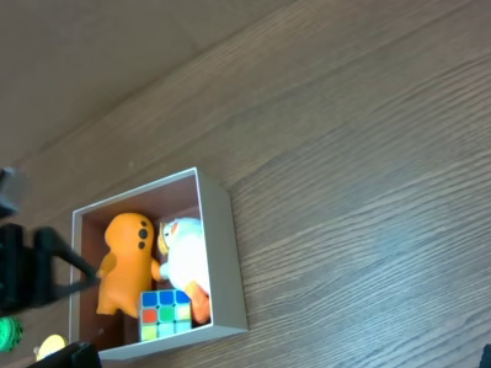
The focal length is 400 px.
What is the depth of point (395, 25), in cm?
55.9
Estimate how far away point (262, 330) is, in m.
0.487
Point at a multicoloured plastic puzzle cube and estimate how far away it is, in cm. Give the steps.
Location: (166, 319)
Edges: (163, 291), (166, 336)
Size in pixels = √((166 - 163)² + (336 - 291)²) = 45 px
Actual size ≈ 5.3 cm
Distance = focal length × actual size / size in pixels = 400 × 5.3 / 45 = 47.1 cm
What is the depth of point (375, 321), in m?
0.445
